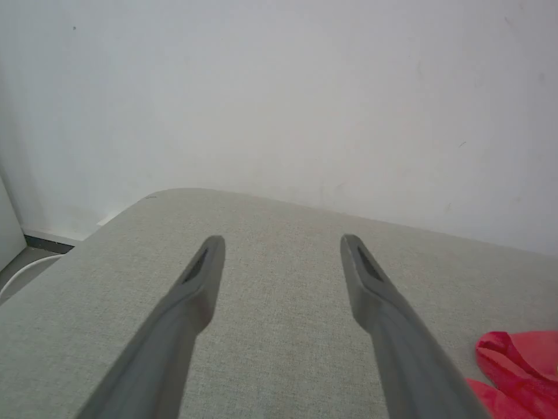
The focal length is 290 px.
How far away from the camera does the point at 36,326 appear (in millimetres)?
235

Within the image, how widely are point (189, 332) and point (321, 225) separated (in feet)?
1.116

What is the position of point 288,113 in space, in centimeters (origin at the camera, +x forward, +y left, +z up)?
(54.5, -1.9, 18.3)

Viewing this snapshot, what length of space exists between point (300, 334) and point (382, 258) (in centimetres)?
15.5

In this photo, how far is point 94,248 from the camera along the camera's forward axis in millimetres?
334

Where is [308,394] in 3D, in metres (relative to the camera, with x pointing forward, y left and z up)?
(0.198, -0.021, -0.128)

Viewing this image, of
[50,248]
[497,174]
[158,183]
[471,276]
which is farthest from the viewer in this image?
[50,248]

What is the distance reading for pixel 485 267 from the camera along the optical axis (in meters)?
0.348

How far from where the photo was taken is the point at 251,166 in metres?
0.614

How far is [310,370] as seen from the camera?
0.696ft

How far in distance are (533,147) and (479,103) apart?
0.138m

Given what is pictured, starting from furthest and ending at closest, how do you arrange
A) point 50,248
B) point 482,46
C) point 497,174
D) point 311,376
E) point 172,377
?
point 50,248
point 497,174
point 482,46
point 311,376
point 172,377

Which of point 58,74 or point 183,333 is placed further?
point 58,74

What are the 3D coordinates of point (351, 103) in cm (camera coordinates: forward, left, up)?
(51.3, -13.3, 19.3)

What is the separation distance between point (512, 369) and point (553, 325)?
4.48 inches

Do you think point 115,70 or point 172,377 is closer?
point 172,377

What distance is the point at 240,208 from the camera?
43.1 centimetres

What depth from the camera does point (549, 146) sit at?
1.573 feet

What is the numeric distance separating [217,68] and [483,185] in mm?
561

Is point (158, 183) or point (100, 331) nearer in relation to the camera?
point (100, 331)

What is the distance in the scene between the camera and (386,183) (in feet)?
1.884

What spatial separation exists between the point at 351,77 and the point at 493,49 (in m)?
0.231

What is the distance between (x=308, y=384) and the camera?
0.668 ft
